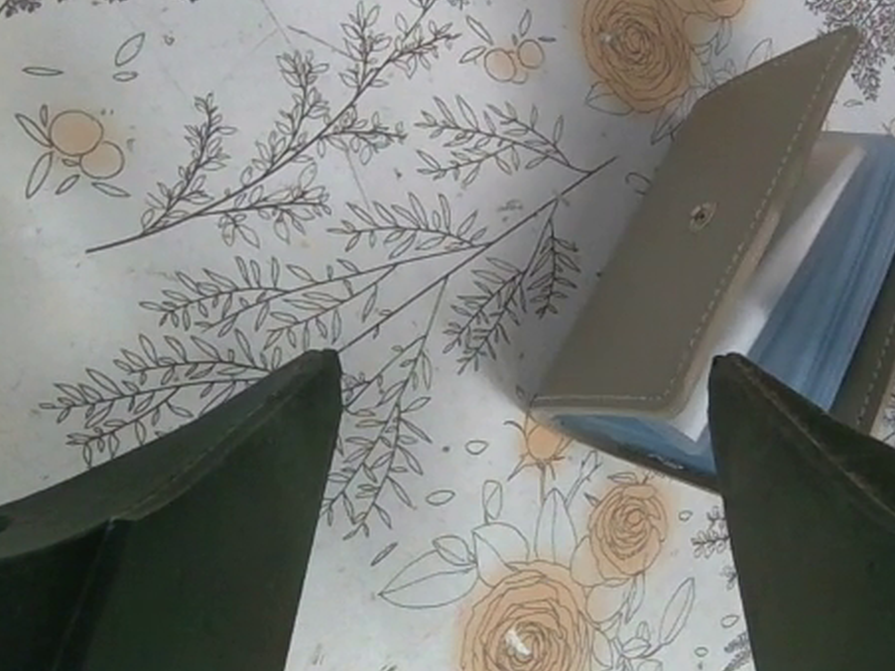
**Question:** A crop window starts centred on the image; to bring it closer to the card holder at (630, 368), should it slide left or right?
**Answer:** Right.

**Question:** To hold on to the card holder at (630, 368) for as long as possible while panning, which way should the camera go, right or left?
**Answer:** Right.

